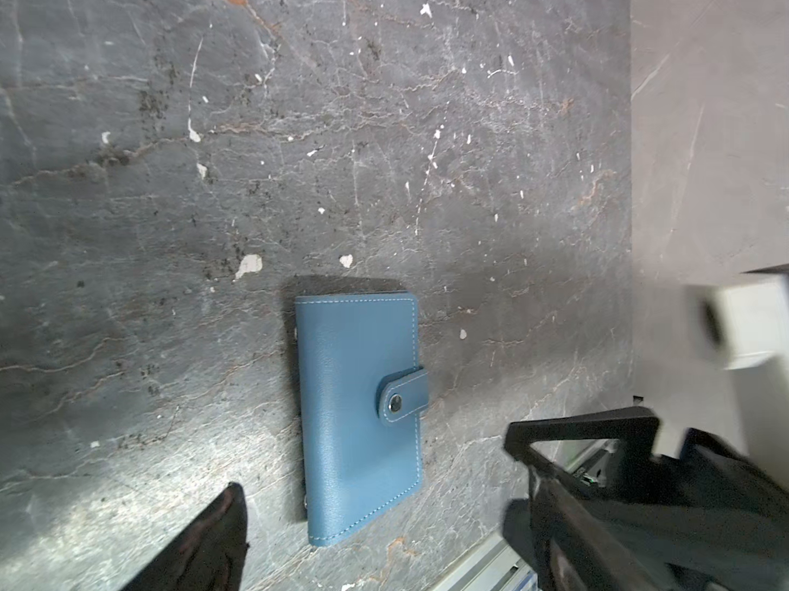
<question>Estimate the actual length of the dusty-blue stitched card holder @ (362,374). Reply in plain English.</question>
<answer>Roughly 10.6 centimetres.</answer>
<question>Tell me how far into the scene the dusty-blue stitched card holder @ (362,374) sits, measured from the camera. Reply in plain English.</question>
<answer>The camera is 17.9 centimetres from the dusty-blue stitched card holder @ (362,374).</answer>
